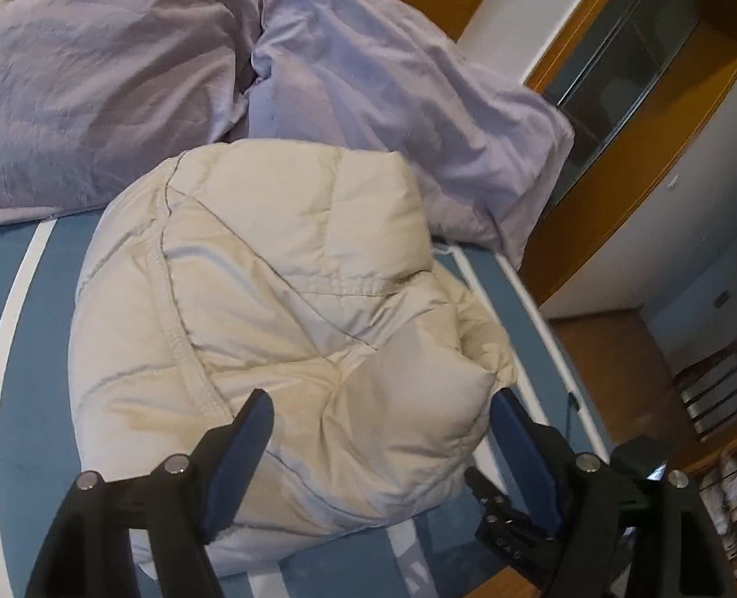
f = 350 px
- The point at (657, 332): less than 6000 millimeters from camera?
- yes
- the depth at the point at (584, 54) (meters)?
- 0.793 meters
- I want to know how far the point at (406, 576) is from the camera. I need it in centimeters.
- 24.0 centimeters
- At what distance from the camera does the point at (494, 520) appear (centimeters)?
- 18.9 centimeters
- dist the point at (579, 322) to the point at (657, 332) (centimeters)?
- 188.0 centimeters
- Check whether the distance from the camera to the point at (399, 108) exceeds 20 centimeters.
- yes
